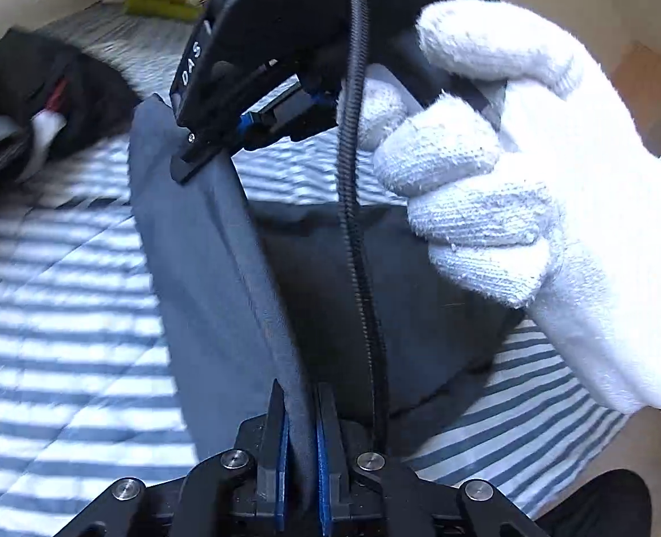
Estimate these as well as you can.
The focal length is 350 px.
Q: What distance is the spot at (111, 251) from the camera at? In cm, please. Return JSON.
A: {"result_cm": 27.4}
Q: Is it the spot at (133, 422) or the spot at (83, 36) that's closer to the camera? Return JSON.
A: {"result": "spot at (133, 422)"}
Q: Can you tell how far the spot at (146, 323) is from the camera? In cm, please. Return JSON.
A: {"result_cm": 24.4}
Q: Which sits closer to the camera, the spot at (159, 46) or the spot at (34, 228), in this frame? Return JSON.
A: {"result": "spot at (34, 228)"}
